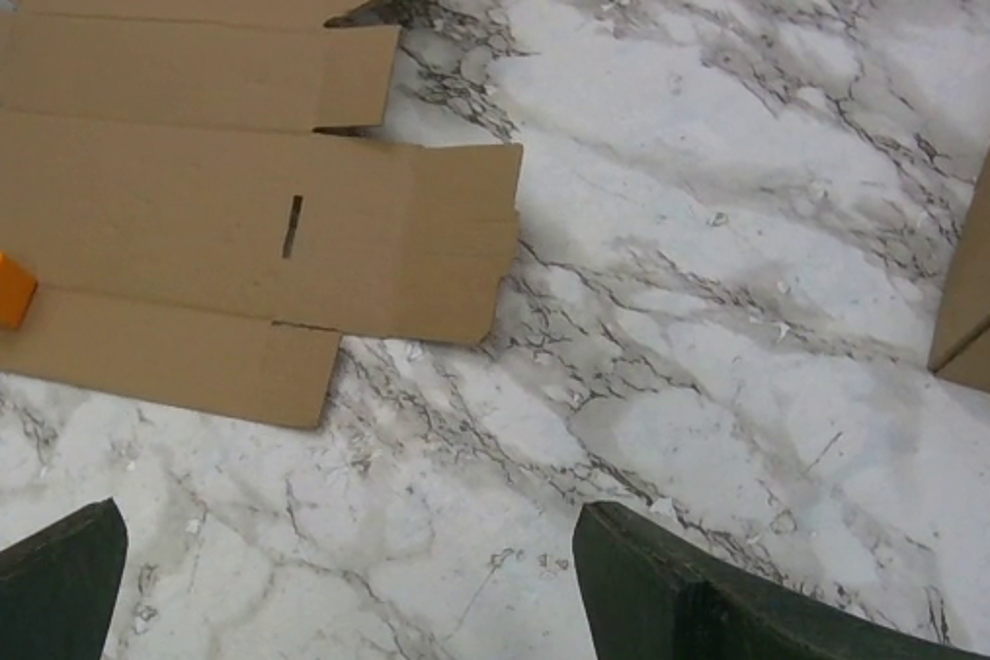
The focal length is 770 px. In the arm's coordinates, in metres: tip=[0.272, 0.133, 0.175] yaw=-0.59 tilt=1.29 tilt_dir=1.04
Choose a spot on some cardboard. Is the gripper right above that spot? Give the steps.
Cardboard: pixel (151, 165)
Spot straight below the gripper: (438, 631)
Error right in the picture ≈ -0.131 m
Error up in the picture ≈ 0.226 m
Picture right, in the arm's axes = (cos(yaw), sin(yaw)) = (cos(-0.59), sin(-0.59)) = (0.831, -0.556)
Picture up, in the arm's axes = (-sin(yaw), cos(yaw)) = (0.556, 0.831)
Move = error right × picture right + error up × picture up = -0.131 × (0.831, -0.556) + 0.226 × (0.556, 0.831) = (0.017, 0.261) m
Goal = tip + move = (0.272, 0.133) + (0.017, 0.261) = (0.289, 0.394) m
Length of the move = √(0.017² + 0.261²) = 0.262 m
Lined up (within 0.02 m)? 0.262 ≥ 0.02, so no
